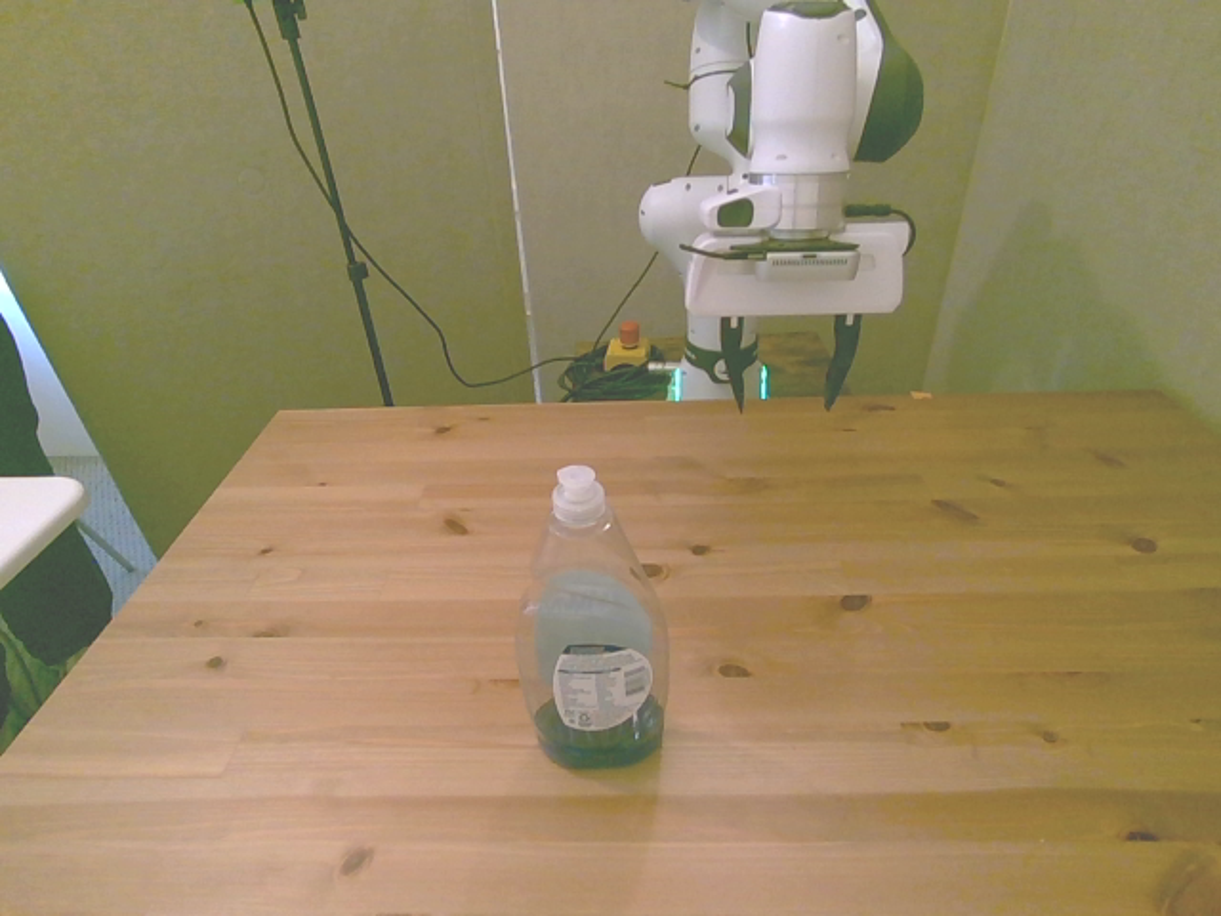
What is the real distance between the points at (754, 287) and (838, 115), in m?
0.153
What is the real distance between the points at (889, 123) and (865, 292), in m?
0.155
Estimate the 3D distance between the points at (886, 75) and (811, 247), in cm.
17.3
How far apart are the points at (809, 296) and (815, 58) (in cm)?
19.3
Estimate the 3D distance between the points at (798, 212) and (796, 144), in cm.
5.4
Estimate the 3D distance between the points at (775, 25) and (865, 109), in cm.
13.0
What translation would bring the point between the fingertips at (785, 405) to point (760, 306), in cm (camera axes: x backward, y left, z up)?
5.7, 3.6, 8.7
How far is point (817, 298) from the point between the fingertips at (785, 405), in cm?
11.3
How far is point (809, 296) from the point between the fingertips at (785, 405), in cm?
11.4
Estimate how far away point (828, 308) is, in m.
0.684
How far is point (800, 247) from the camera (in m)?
0.650
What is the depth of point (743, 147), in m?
0.680
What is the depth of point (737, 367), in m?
0.718
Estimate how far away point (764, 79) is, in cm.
60.7
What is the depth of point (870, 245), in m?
0.660
